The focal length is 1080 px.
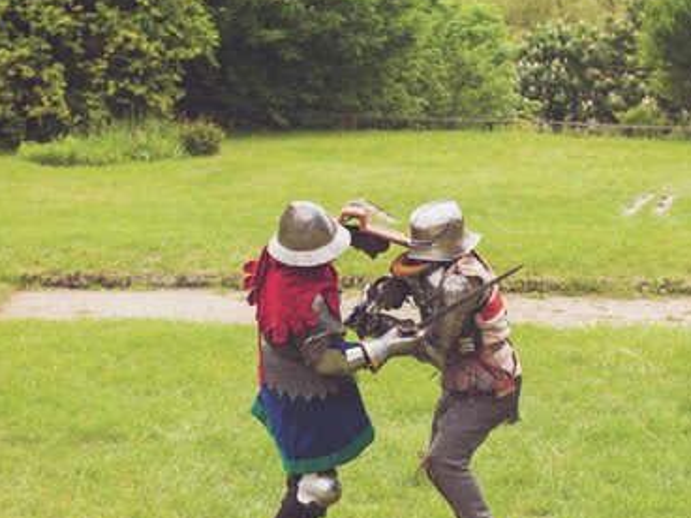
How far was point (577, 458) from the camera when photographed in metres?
6.56

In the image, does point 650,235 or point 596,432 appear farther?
point 650,235

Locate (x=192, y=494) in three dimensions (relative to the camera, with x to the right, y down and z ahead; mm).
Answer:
(-863, 1330, 6177)

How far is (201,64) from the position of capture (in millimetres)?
27327

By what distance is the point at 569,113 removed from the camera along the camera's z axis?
142 ft

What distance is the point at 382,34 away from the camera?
28.1m

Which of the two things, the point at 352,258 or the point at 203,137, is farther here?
the point at 203,137

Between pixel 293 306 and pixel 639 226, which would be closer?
pixel 293 306

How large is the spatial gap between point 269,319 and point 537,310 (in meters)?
6.21

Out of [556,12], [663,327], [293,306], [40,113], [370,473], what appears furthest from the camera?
[556,12]

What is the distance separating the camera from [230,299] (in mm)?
11286

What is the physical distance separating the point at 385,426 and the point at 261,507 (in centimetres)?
141

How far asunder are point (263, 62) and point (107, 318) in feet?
59.9

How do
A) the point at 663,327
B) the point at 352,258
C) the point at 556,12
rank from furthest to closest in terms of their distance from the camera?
the point at 556,12 > the point at 352,258 > the point at 663,327

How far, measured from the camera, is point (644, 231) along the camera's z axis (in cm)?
1329

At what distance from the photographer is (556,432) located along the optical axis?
7019 mm

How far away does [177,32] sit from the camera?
23.3 m

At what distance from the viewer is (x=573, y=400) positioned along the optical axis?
7616 mm

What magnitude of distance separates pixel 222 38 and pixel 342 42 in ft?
9.79

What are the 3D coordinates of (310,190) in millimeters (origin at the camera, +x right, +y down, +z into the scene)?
(-556, -1104, 17339)

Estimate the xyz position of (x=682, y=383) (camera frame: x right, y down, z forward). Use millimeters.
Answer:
(2509, 930, 7961)

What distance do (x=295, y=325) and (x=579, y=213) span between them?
10.7m

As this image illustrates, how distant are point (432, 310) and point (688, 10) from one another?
22.5 m
